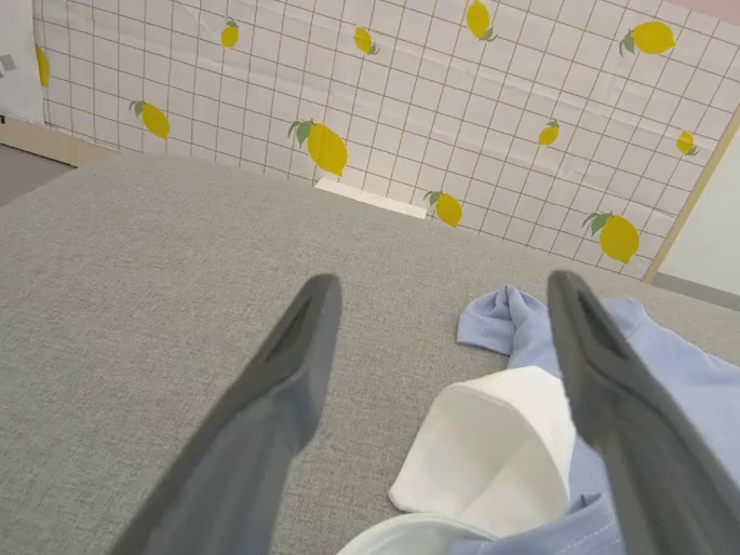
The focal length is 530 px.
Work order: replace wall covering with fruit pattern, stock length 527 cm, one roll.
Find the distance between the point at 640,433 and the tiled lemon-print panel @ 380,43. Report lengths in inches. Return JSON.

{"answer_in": 36.7}

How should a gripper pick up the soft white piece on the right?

Pinch its raised edge gently

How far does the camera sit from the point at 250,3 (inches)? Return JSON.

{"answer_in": 35.8}

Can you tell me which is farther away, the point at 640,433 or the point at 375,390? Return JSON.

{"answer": "point at 375,390"}

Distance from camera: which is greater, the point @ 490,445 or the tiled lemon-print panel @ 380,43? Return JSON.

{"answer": "tiled lemon-print panel"}

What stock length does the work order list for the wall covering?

527 cm

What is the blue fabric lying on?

A grey textured surface

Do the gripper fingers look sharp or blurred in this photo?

Blurred

